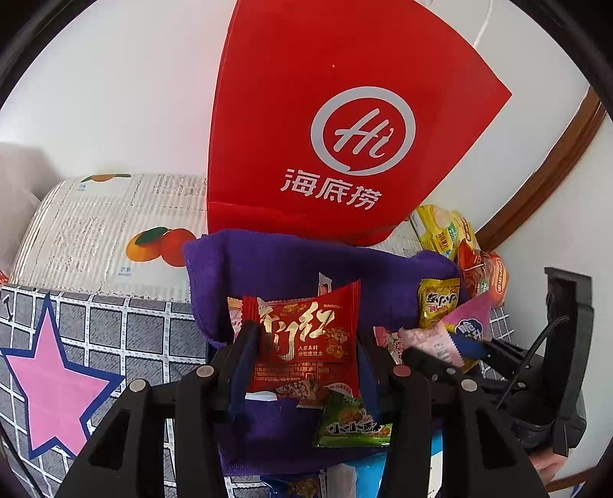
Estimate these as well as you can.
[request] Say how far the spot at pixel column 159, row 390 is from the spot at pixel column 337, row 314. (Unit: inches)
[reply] 3.3 inches
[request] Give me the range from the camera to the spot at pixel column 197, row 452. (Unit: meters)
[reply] 0.039 meters
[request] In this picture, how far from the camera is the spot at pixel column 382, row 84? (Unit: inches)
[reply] 4.6 inches
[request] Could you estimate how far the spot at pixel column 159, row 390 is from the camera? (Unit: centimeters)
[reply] 6.4 centimeters
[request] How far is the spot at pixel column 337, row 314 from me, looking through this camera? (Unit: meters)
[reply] 0.109 meters
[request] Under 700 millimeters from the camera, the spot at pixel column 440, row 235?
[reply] Yes
